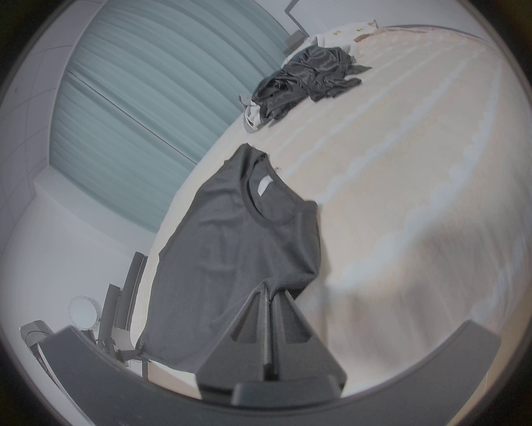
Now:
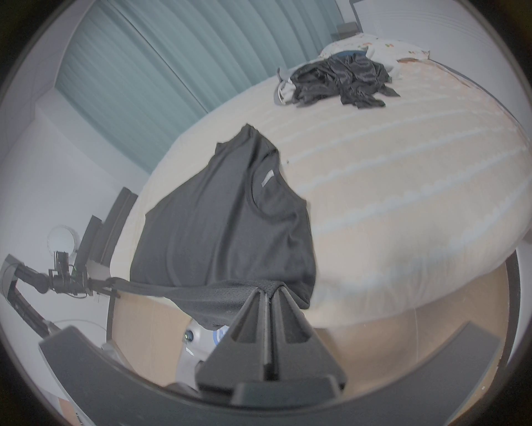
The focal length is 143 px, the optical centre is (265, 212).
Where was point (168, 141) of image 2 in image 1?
[168, 200]
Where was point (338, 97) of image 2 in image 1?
[308, 98]
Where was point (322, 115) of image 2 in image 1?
[296, 122]
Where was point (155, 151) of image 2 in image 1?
[159, 211]
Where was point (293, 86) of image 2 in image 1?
[258, 107]
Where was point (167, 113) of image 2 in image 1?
[160, 174]
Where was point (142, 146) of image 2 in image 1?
[145, 210]
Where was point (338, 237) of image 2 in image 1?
[373, 294]
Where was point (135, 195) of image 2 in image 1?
[149, 258]
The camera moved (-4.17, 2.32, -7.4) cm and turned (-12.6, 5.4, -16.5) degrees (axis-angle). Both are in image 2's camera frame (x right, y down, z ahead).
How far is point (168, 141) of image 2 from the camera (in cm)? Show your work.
Match in image 1: (168, 200)
Lens distortion: too large to triangulate
Depth: about 165.1 cm
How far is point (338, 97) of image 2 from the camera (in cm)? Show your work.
Match in image 1: (308, 98)
Lens distortion: too large to triangulate
Depth: about 31.7 cm
